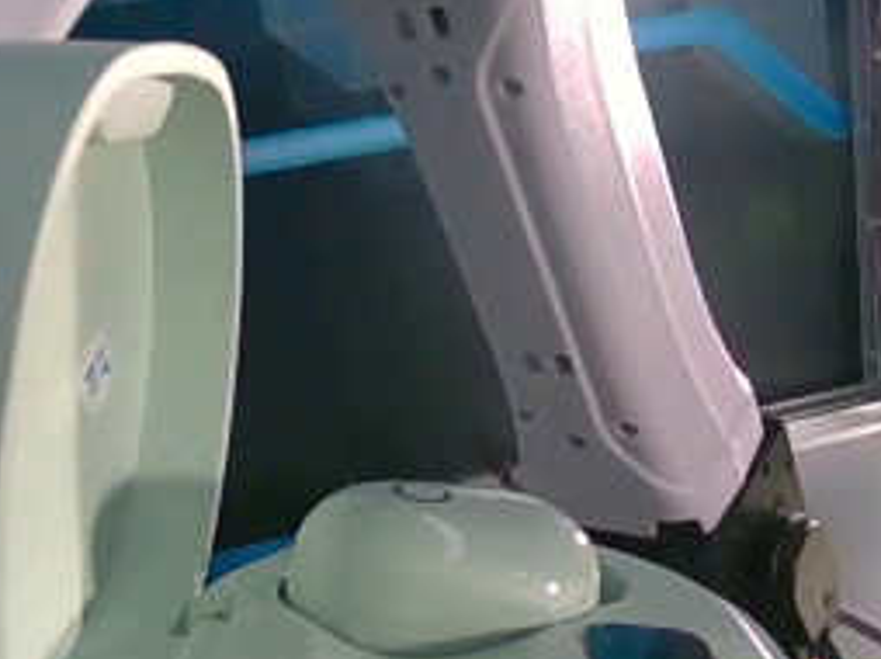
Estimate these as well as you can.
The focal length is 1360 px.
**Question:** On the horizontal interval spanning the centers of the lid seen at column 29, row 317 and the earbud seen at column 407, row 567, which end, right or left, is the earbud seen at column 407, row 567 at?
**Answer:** Right.

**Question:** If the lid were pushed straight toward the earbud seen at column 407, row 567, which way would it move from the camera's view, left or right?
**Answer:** Right.

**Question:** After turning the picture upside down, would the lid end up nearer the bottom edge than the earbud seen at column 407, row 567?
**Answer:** Yes.

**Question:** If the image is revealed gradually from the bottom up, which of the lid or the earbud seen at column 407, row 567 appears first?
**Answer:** The earbud.

